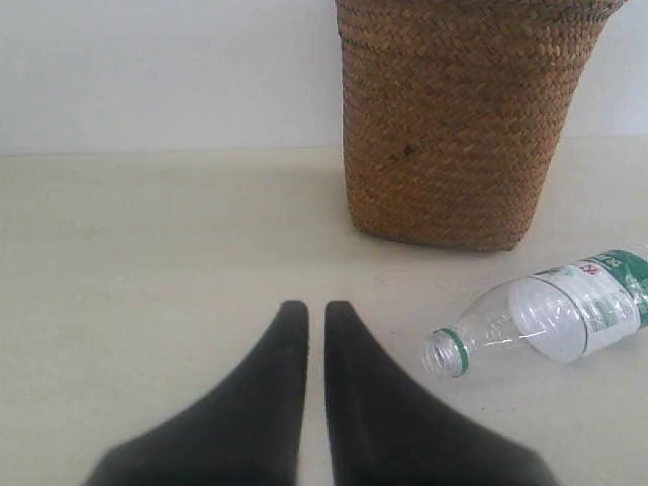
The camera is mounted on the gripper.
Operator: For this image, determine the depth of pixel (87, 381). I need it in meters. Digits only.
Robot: 0.341
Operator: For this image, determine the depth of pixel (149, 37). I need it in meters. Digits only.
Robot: 0.589
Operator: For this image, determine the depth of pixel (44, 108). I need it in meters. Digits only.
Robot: 0.619
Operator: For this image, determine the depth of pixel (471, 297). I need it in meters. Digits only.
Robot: 0.421
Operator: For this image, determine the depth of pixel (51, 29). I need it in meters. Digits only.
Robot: 0.573
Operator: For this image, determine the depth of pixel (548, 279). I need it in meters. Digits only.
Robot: 0.364
